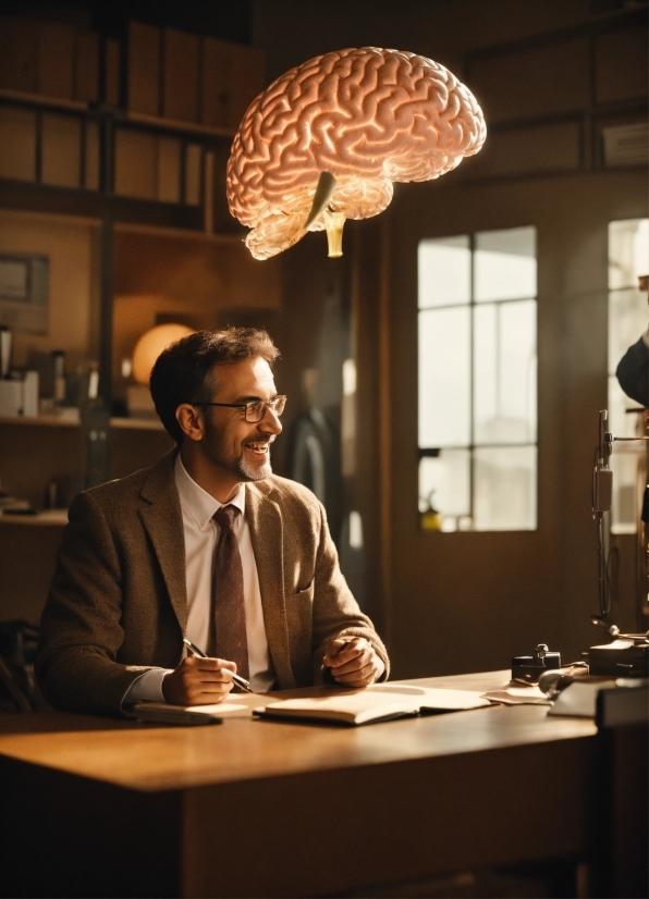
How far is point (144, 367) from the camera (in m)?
4.59
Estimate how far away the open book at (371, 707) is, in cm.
179.7
